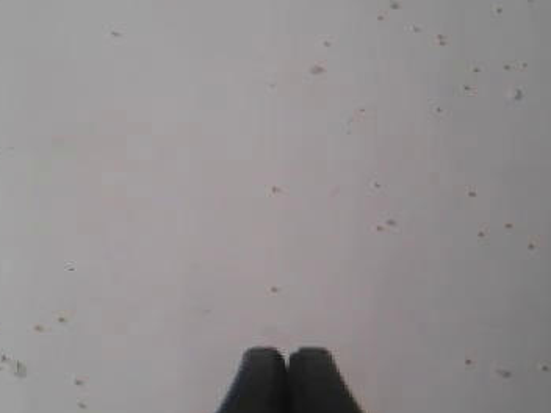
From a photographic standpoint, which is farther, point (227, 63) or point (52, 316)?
point (227, 63)

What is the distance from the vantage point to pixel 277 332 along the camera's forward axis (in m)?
0.258

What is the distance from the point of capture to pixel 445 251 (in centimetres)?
27.2

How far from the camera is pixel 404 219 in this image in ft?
0.893

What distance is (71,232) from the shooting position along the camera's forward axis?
0.837 ft

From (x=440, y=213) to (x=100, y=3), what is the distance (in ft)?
0.463

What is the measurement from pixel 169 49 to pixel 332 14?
0.061 m

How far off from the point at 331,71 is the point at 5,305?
13.7 centimetres

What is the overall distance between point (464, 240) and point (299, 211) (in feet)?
0.195

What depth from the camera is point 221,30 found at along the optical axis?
0.906ft

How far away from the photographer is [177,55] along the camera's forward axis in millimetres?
272

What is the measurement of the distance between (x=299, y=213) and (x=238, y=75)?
5.4cm

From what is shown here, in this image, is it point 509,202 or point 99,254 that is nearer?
point 99,254

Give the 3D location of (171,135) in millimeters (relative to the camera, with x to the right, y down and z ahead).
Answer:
(-36, -25, 266)

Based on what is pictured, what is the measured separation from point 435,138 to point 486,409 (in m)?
0.096

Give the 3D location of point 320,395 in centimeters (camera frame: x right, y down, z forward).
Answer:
(0.6, 2.4, 9.8)

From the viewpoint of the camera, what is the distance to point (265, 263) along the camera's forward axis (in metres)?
0.262

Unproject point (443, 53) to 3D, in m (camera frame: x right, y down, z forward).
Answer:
(0.062, -0.057, 0.285)

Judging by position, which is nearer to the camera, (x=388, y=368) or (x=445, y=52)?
(x=388, y=368)

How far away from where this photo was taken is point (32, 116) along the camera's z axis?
10.25 inches

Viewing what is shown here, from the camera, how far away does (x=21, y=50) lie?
264 millimetres
